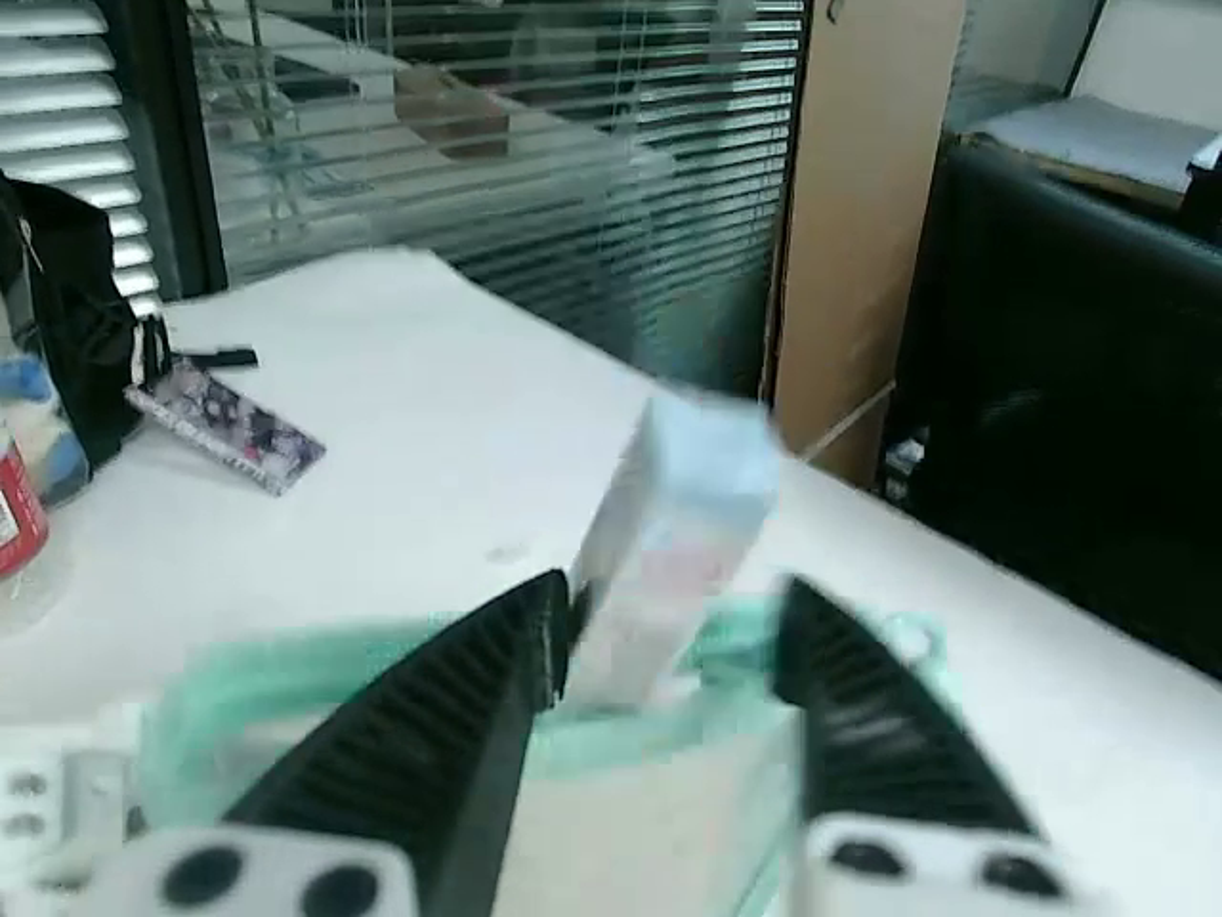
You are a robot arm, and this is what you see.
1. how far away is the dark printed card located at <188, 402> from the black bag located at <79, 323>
2.9 inches
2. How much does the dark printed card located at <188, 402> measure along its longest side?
3.8 inches
